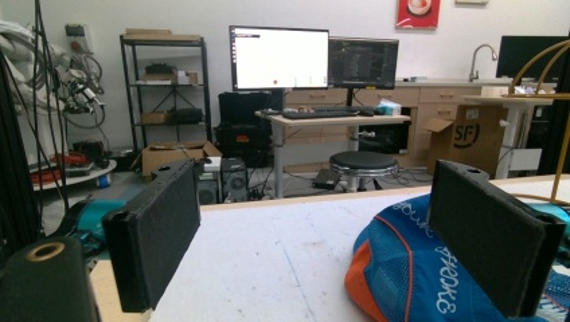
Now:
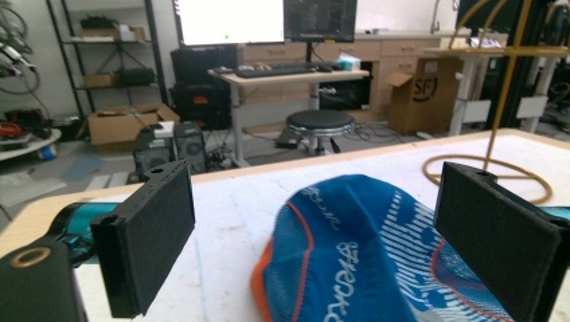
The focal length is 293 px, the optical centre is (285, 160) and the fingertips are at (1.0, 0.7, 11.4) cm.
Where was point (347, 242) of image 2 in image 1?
[443, 246]
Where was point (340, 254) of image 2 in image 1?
[441, 254]
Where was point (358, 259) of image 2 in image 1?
[456, 259]
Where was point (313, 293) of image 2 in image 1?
[423, 282]
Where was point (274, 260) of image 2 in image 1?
[377, 260]
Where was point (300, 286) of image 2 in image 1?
[410, 277]
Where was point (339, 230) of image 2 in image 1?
[432, 237]
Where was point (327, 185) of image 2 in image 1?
[419, 200]
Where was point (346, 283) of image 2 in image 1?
[449, 277]
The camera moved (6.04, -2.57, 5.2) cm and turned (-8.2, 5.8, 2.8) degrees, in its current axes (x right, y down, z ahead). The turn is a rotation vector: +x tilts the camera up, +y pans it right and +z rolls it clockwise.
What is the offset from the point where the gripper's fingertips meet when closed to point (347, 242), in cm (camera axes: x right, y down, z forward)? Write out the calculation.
In image 1: (443, 246)
Lens distortion: small
With the camera's turn undone = (443, 246) rotated by (8.2, -5.8, -2.8) degrees = (405, 193)
Parallax in x = 405 - 347 = 58 px
Pixels from centre = 405 - 285 = 120 px
Depth = (focal length · move right - pixels from centre · move ahead) / parallax = (293 · 6.04 - 120 · 5.2) / 58 = (1769.72 - 624) / 58 = 1145.72 / 58 = 19.8 cm
Right of the camera = (x - centre x) · depth / focal length = (347 - 285) · 19.8 / 293 = 4.2 cm
Down from the camera = (y - centre y) · depth / focal length = (242 - 160) · 19.8 / 293 = 5.5 cm
From the fingertips = (right, down, depth) - fingertips = (4.2, 5.5, 19.8) - (1.0, 0.7, 11.4) = (3.2, 4.8, 8.4) cm
Would the fingertips close on that exact spot? no
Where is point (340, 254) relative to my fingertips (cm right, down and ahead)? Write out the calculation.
In image 1: (441, 254)
Lens distortion: small
With the camera's turn undone = (441, 254) rotated by (8.2, -5.8, -2.8) degrees = (404, 200)
Parallax in x = 404 - 340 = 64 px
Pixels from centre = 404 - 285 = 119 px
Depth = (focal length · move right - pixels from centre · move ahead) / parallax = (293 · 6.04 - 119 · 5.2) / 64 = (1769.72 - 618.8) / 64 = 1150.92 / 64 = 18.0 cm
Right of the camera = (x - centre x) · depth / focal length = (340 - 285) · 18.0 / 293 = 3.4 cm
Down from the camera = (y - centre y) · depth / focal length = (254 - 160) · 18.0 / 293 = 5.8 cm
From the fingertips = (right, down, depth) - fingertips = (3.4, 5.8, 18.0) - (1.0, 0.7, 11.4) = (2.4, 5.1, 6.6) cm
Would the fingertips close on that exact spot? no
